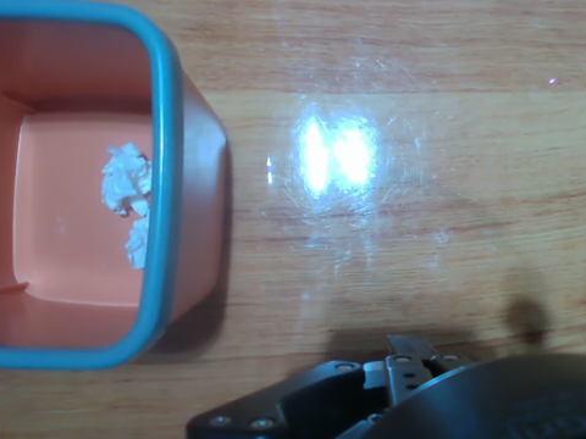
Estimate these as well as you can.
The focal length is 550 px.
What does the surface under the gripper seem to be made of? It seems to be made of wood or a wood-look laminate.
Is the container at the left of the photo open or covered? It is open at the top.
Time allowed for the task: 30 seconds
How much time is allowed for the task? The time allowed is 30 seconds.
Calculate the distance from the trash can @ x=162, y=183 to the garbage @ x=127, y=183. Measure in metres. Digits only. 0.127
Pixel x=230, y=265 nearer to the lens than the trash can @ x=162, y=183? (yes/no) No.
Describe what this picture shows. A robot gripper hovers over a wooden-looking surface beside an orange bin with a blue-green rim that holds some crumpled white pieces.
